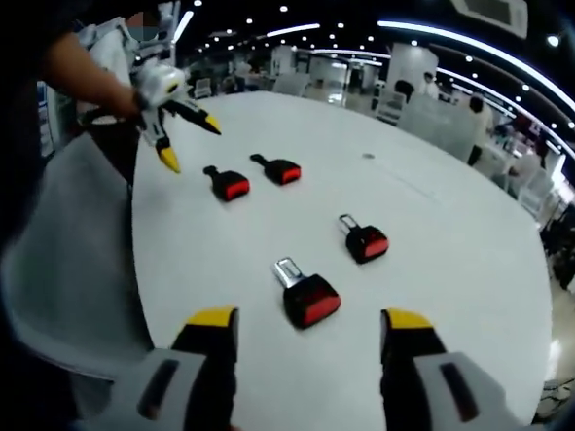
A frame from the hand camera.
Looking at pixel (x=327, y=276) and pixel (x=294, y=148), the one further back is pixel (x=294, y=148).
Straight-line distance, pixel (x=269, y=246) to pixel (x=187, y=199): 189 millimeters.
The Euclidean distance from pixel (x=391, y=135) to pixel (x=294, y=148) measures 547 millimeters.
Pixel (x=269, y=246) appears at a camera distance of 274 millimeters.
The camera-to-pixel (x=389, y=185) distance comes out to 431 millimeters.
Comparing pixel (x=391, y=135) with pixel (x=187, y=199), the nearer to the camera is pixel (x=187, y=199).
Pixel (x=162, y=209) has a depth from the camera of 322 millimeters.
